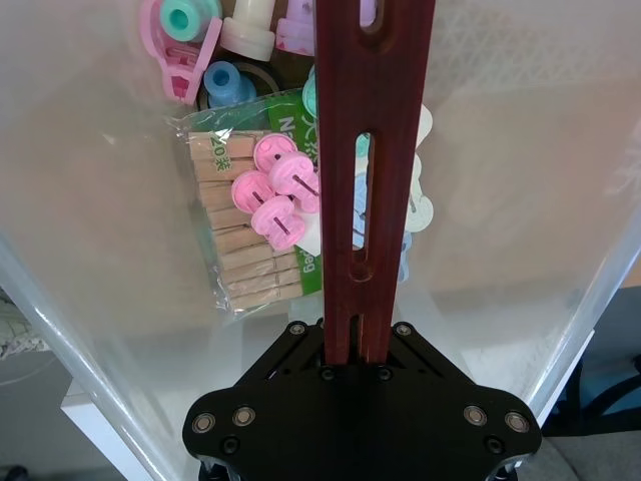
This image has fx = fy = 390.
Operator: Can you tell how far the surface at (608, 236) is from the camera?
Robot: Maybe 33.4 cm.
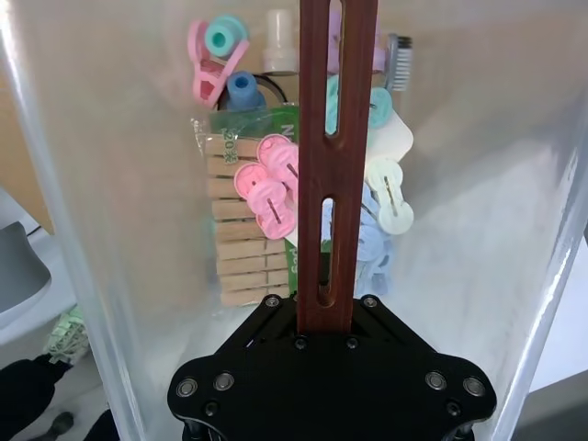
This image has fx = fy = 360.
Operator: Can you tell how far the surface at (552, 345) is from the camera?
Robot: Maybe 42.1 cm.
